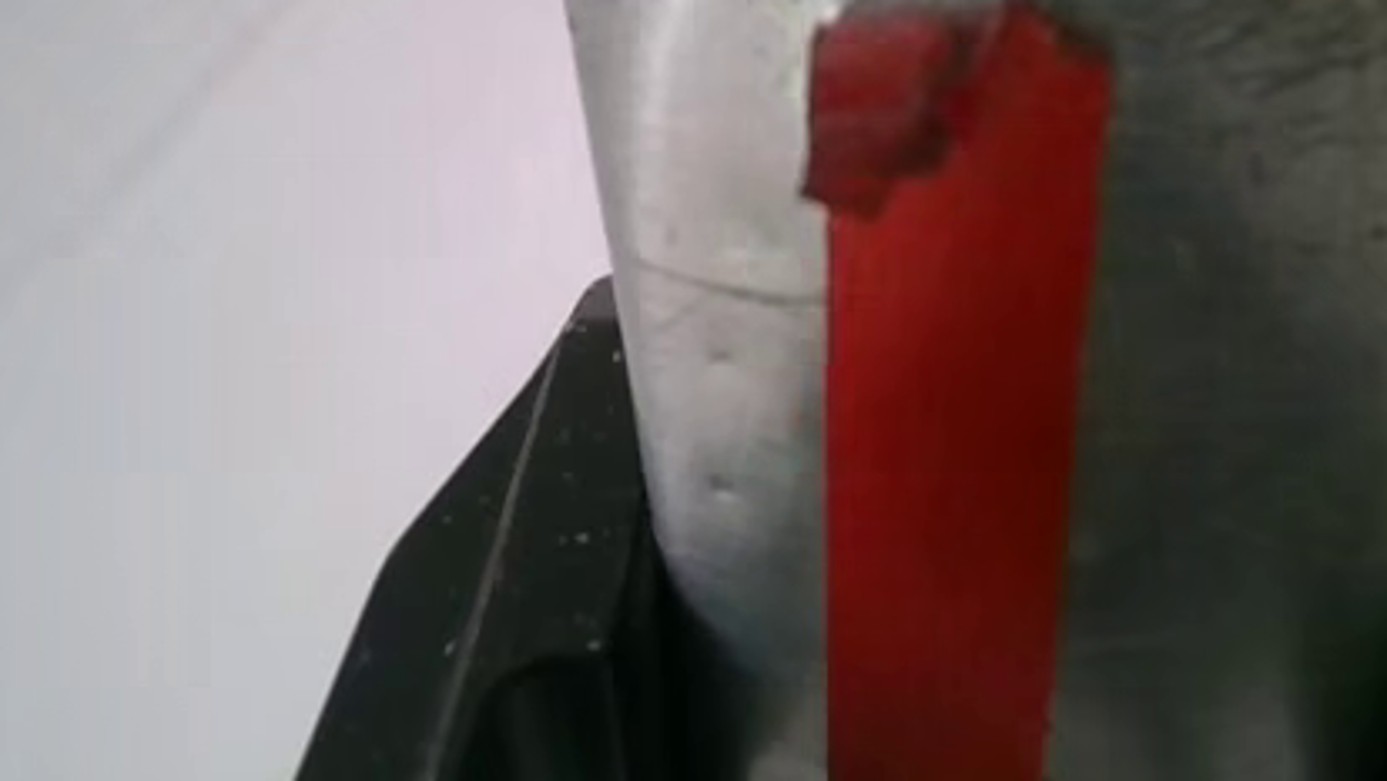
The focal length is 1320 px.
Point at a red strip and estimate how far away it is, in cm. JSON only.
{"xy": [956, 122], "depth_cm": 5.5}
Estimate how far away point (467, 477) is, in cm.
7.0
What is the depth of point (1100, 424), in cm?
5.6
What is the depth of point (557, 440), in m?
0.071
